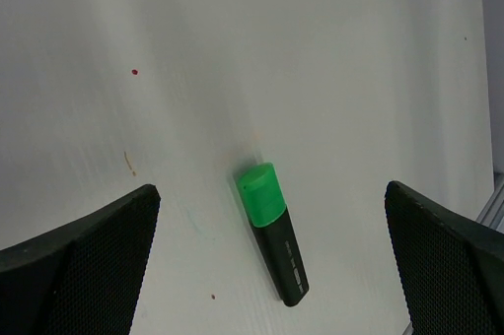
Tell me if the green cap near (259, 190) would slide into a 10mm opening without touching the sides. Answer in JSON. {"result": false}
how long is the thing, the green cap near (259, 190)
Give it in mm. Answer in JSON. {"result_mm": 36}
